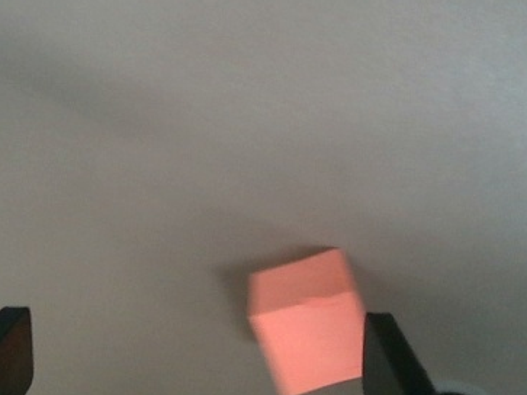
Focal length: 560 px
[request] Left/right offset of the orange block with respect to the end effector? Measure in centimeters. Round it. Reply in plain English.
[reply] Roughly 5 cm to the right for the orange block.
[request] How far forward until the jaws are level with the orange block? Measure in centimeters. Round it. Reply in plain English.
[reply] Still 16 cm.
